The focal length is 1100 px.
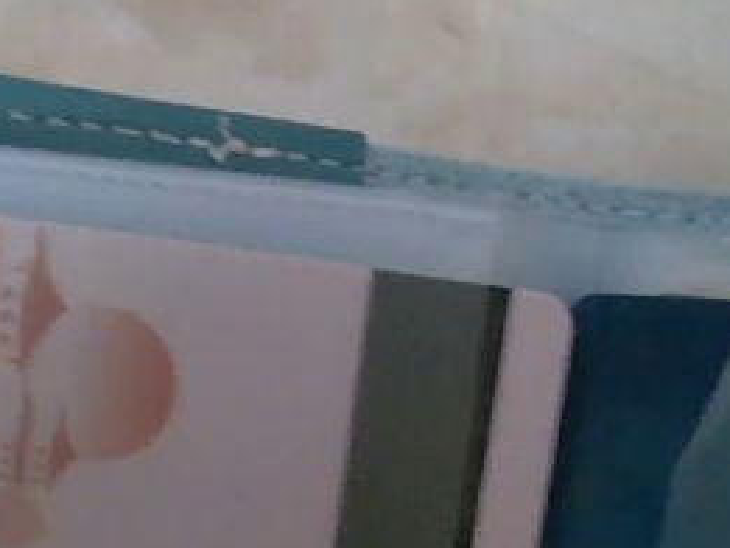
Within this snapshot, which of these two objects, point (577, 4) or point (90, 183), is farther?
point (577, 4)

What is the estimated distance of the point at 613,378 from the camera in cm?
9.5

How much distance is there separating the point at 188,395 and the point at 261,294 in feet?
0.033

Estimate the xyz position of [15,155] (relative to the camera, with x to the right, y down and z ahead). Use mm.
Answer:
(-28, -10, 89)

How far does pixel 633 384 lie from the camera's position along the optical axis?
0.094 m

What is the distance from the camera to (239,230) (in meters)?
0.091

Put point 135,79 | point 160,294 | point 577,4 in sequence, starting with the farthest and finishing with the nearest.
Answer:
point 135,79, point 577,4, point 160,294

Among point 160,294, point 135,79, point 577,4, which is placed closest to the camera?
point 160,294

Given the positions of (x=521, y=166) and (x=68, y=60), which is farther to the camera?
(x=68, y=60)

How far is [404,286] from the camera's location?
0.306ft

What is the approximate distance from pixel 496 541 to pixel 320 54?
2.45 inches

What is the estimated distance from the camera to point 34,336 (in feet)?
0.281

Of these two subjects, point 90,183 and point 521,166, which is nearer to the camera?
point 90,183

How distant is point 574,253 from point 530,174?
0.90 inches

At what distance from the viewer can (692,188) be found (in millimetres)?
111

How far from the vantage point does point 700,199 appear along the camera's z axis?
109 mm

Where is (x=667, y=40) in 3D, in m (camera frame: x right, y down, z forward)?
(0.028, -0.022, 0.113)

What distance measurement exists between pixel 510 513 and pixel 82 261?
0.136 ft

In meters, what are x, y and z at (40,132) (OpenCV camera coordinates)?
(-0.027, -0.012, 0.091)

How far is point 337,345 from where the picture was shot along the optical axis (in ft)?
0.300

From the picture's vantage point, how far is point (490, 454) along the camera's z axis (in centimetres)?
9.4

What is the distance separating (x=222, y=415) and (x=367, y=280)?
16 millimetres

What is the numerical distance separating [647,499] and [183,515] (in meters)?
0.039
